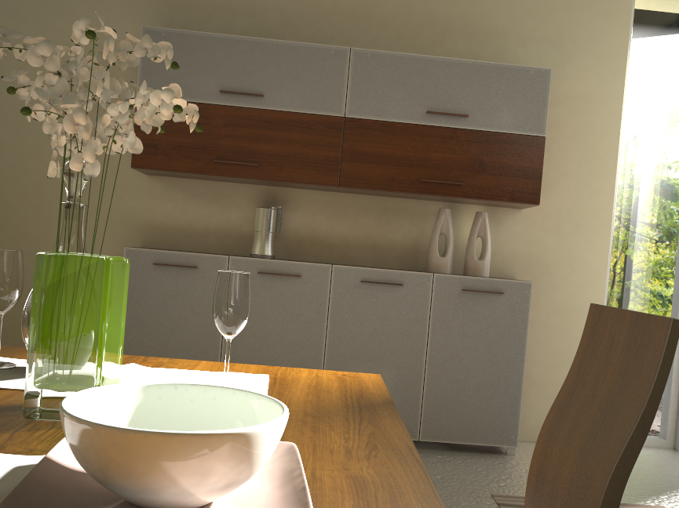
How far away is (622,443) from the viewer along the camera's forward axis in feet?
3.75

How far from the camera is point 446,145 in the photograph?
3.95 meters

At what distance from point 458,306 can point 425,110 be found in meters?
1.13

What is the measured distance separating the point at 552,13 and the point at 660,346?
12.0 ft

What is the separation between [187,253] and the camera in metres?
3.92

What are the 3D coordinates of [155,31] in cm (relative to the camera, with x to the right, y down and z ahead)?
(-101, -123, 391)

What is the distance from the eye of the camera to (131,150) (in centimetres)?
111

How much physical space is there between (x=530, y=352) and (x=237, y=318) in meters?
3.34

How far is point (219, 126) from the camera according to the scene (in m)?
3.92

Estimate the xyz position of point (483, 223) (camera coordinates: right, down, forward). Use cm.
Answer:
(86, -18, 411)

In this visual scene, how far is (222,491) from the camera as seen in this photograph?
0.68 m

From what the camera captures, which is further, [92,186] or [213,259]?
[92,186]

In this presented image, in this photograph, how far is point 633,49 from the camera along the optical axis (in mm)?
4444

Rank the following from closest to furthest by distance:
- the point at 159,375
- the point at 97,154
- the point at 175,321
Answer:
the point at 97,154 → the point at 159,375 → the point at 175,321

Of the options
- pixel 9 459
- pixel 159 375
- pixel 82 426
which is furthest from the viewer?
pixel 159 375

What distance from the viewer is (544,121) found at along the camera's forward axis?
13.0ft

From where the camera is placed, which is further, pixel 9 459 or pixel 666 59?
pixel 666 59

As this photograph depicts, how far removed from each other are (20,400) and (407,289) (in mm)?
2940

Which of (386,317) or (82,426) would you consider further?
(386,317)

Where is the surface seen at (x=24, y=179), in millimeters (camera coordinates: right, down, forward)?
(-1878, -446, 4233)

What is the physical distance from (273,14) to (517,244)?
2.05 m

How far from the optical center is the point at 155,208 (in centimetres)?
425

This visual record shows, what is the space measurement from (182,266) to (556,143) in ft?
7.82
